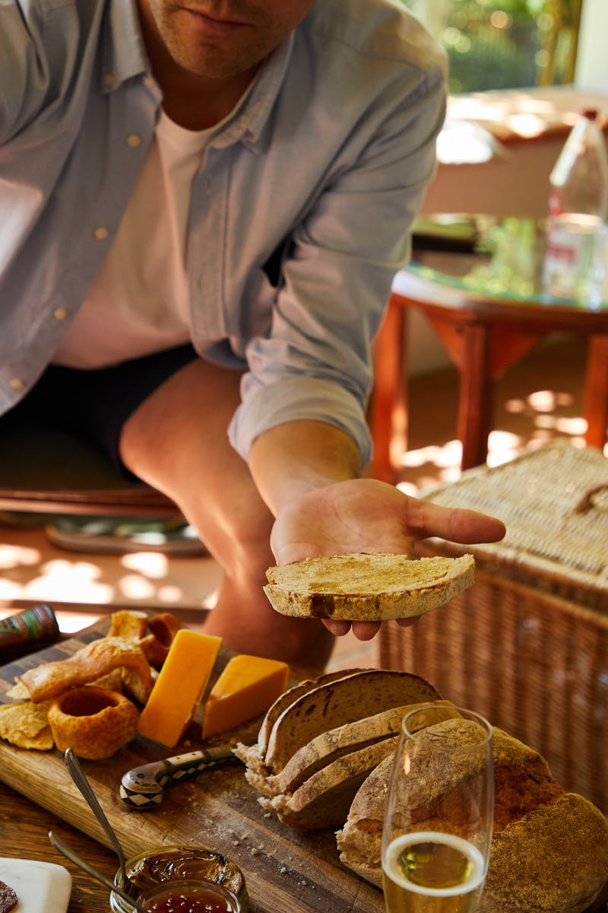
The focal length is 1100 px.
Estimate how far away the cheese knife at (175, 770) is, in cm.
105.6
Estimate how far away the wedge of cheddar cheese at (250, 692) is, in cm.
118.7
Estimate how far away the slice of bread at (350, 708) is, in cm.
106.8
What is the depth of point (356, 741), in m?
0.998
